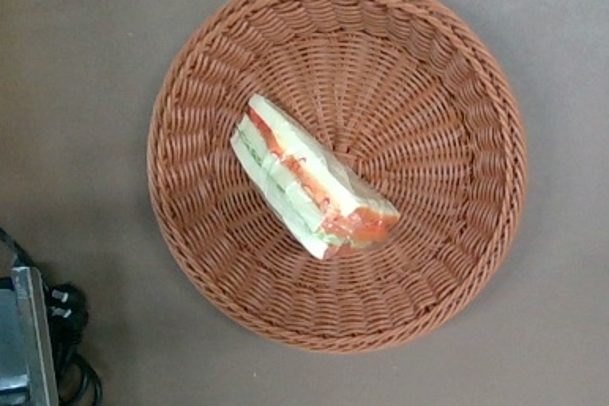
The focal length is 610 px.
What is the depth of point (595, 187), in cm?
52.4
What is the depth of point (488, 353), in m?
0.572
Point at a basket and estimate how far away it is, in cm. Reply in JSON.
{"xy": [414, 296], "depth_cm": 52.5}
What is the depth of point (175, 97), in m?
0.463
